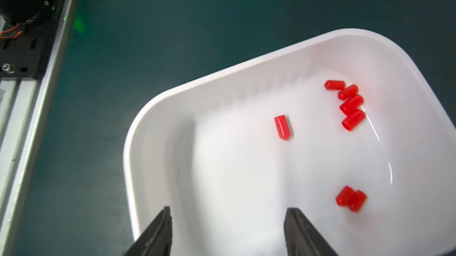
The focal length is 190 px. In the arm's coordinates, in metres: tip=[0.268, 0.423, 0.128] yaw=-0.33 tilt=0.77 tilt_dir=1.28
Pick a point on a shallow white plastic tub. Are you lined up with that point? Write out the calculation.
Shallow white plastic tub: at (209, 161)
Where the gripper would land if lowered straight down: (228, 198)
Offset right in the picture: about -0.022 m
Offset up in the picture: about 0.036 m
Picture right, in the arm's axes = (cos(yaw), sin(yaw)) = (cos(-0.33), sin(-0.33)) = (0.946, -0.324)
Picture up, in the arm's axes = (-sin(yaw), cos(yaw)) = (0.324, 0.946)
Move = offset right * picture right + offset up * picture up = -0.022 * (0.946, -0.324) + 0.036 * (0.324, 0.946) = (-0.009, 0.041) m
Goal = tip + move = (0.268, 0.423) + (-0.009, 0.041) = (0.259, 0.464) m
Length of the move = sqrt((-0.009)^2 + 0.041^2) = 0.042 m
Lined up (within 0.02 m)? 0.042 >= 0.02, so no
